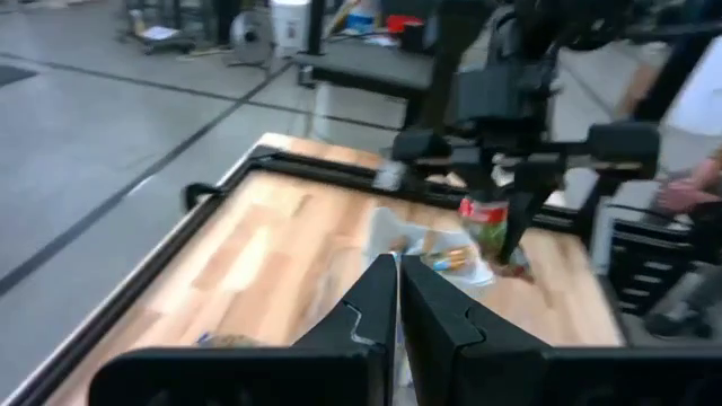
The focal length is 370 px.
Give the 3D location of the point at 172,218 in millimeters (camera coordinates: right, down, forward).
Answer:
(-1002, 61, 1897)

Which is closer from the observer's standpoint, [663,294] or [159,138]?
[663,294]

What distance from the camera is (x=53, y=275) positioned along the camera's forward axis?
5.031 ft

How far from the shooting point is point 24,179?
6.604ft

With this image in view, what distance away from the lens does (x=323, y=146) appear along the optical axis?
93.5 centimetres

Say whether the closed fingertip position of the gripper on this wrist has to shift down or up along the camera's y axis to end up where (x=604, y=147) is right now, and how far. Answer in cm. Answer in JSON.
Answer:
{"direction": "up", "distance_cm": 5.8}

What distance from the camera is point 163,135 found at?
2553 mm

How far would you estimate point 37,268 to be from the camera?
61.10 inches

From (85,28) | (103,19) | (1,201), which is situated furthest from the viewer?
(103,19)

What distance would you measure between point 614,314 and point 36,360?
1705 mm

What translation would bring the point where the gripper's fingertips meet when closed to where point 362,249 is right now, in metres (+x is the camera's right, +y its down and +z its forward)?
(-0.013, 0.059, 0.551)

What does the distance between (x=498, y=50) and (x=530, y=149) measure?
8.9cm

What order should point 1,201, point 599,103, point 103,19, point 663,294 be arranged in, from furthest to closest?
point 103,19 > point 599,103 > point 1,201 > point 663,294

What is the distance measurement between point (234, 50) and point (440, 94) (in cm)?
367.0

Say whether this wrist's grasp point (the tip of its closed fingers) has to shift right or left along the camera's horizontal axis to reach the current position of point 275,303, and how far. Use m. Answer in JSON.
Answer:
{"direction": "left", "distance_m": 0.142}

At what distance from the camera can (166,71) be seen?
3.46m

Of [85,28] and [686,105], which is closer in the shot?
[686,105]

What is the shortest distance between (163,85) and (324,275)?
3351 millimetres

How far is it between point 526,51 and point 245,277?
491 millimetres

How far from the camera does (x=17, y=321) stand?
135.5 centimetres

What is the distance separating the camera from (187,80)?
3.35 meters

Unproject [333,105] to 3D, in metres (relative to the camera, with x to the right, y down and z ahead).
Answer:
(-0.277, -0.911, 3.294)

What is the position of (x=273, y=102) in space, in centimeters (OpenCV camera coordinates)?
(-79.2, -91.5, 319.3)

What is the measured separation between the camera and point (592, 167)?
0.26 metres

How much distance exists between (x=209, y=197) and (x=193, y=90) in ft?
9.66

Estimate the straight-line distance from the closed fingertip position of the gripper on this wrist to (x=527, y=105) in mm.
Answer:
177
